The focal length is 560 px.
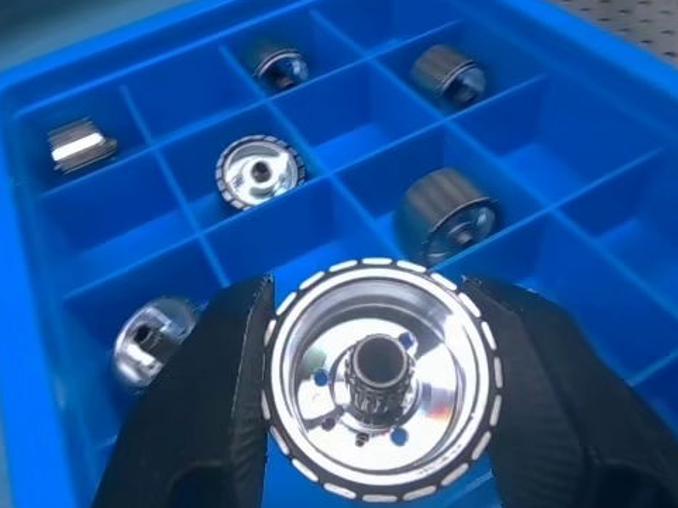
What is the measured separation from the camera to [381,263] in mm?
92

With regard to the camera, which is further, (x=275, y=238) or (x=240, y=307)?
(x=275, y=238)

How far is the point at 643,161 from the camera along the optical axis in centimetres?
19.1

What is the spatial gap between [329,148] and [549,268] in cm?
11.2

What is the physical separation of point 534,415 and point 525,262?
0.406 feet

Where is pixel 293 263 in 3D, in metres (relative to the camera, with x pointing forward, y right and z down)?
(0.213, -0.017, 0.004)

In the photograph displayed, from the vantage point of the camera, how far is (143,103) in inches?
9.93

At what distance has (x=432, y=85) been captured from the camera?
0.240 meters

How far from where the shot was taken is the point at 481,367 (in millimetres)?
84

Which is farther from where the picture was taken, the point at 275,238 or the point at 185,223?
the point at 185,223

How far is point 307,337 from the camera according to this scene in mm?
91

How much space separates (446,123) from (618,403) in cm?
15.8

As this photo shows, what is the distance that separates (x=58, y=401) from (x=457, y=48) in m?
0.222

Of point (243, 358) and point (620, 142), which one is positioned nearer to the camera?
point (243, 358)

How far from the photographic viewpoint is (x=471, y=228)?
19.5 centimetres

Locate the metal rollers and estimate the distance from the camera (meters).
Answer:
[378, 377], 0.085 meters

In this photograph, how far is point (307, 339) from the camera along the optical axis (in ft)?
0.297

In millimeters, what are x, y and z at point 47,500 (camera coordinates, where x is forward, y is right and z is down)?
(114, -62, 53)
